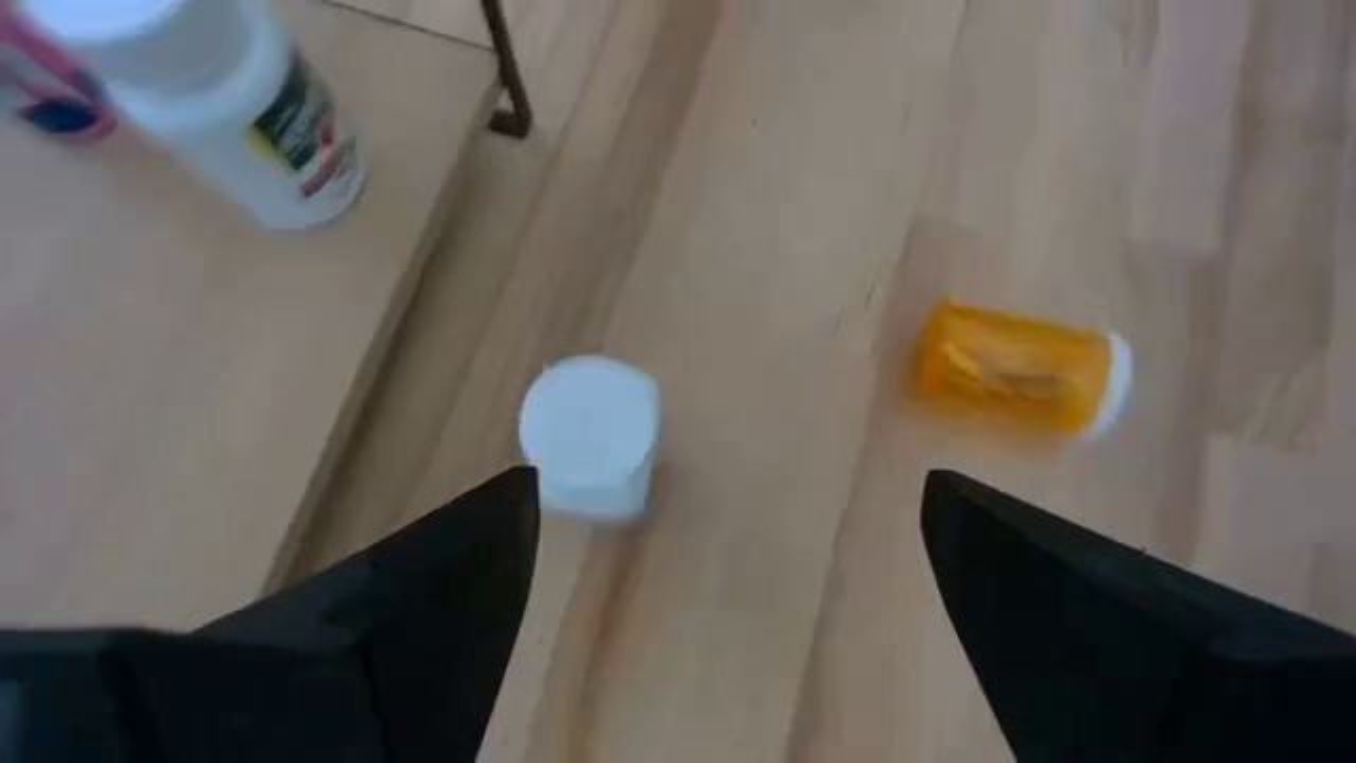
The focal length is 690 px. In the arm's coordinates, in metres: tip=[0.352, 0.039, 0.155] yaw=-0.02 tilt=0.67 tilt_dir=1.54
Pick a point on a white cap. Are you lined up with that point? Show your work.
White cap: pixel (590, 405)
Spot straight below the gripper: (708, 571)
Error right in the picture: about -0.036 m
Error up in the picture: about 0.039 m
Picture right, in the arm's axes = (cos(yaw), sin(yaw)) = (cos(-0.02), sin(-0.02)) = (1.000, -0.020)
Picture up, in the arm's axes = (-sin(yaw), cos(yaw)) = (0.020, 1.000)
Move = error right * picture right + error up * picture up = -0.036 * (1.000, -0.020) + 0.039 * (0.020, 1.000) = (-0.035, 0.040) m
Goal = tip + move = (0.352, 0.039) + (-0.035, 0.040) = (0.317, 0.079) m
Length of the move = sqrt((-0.035)^2 + 0.040^2) = 0.053 m
Lined up (within 0.02 m)? 0.053 >= 0.02, so no
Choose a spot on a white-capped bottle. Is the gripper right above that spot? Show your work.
White-capped bottle: pixel (204, 73)
Spot straight below the gripper: (708, 571)
Error right in the picture: about -0.135 m
Error up in the picture: about 0.119 m
Picture right, in the arm's axes = (cos(yaw), sin(yaw)) = (cos(-0.02), sin(-0.02)) = (1.000, -0.020)
Picture up, in the arm's axes = (-sin(yaw), cos(yaw)) = (0.020, 1.000)
Move = error right * picture right + error up * picture up = -0.135 * (1.000, -0.020) + 0.119 * (0.020, 1.000) = (-0.133, 0.122) m
Goal = tip + move = (0.352, 0.039) + (-0.133, 0.122) = (0.219, 0.161) m
Length of the move = sqrt((-0.133)^2 + 0.122^2) = 0.180 m
Lined up (within 0.02 m)? 0.180 >= 0.02, so no
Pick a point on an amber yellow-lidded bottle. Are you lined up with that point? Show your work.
Amber yellow-lidded bottle: pixel (1039, 374)
Spot straight below the gripper: (708, 571)
Error right in the picture: about 0.121 m
Error up in the picture: about 0.067 m
Picture right, in the arm's axes = (cos(yaw), sin(yaw)) = (cos(-0.02), sin(-0.02)) = (1.000, -0.020)
Picture up, in the arm's axes = (-sin(yaw), cos(yaw)) = (0.020, 1.000)
Move = error right * picture right + error up * picture up = 0.121 * (1.000, -0.020) + 0.067 * (0.020, 1.000) = (0.122, 0.065) m
Goal = tip + move = (0.352, 0.039) + (0.122, 0.065) = (0.474, 0.104) m
Length of the move = sqrt(0.122^2 + 0.065^2) = 0.138 m
Lined up (within 0.02 m)? 0.138 >= 0.02, so no
